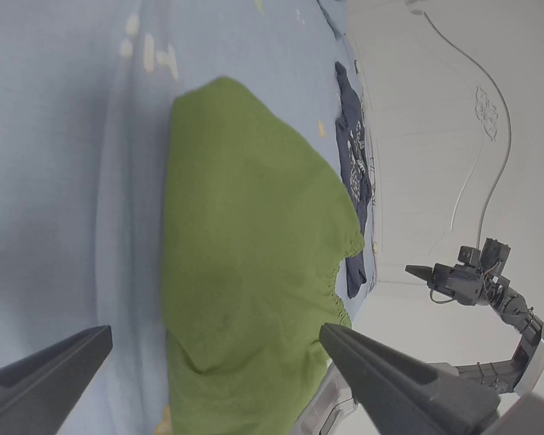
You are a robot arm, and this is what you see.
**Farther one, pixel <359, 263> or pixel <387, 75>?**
Pixel <387, 75>

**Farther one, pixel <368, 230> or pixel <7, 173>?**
Pixel <368, 230>

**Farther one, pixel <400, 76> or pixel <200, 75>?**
Pixel <400, 76>

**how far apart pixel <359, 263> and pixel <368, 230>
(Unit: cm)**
31.5 cm

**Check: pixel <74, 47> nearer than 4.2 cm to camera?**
No

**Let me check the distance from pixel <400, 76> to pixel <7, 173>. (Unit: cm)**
126.7 cm

